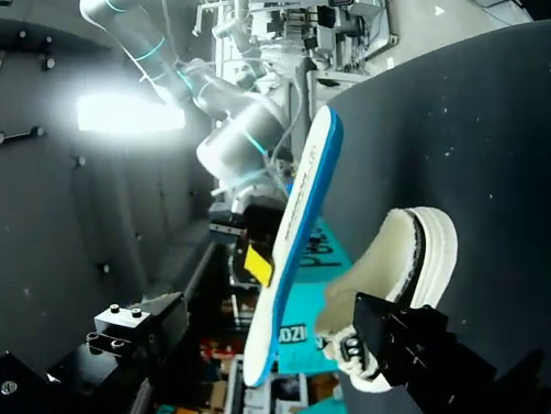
How big is the depth gap between the point at 141,267 and the point at 425,48 (m)? Round it. -> 2.3 m
How far from the camera would you say the point at 166,181 is (m)? Round it. -> 4.2 m
How far is the point at 81,134 from me, looking through this camera (m)? Round it. -> 1.9 m
